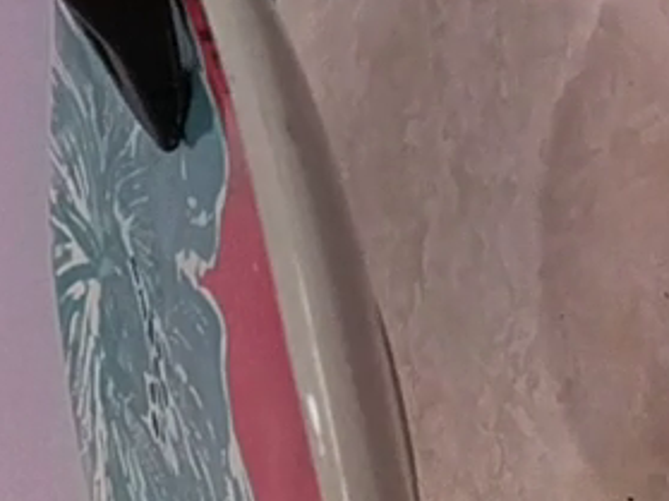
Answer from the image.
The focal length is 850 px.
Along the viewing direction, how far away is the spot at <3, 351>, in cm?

54.2

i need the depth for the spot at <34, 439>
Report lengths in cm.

56.2

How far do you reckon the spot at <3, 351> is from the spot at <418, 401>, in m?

0.302

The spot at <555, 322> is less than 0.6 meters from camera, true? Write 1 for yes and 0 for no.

1

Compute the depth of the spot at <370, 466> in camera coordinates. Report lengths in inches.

3.0

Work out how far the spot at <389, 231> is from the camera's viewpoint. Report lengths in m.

0.409

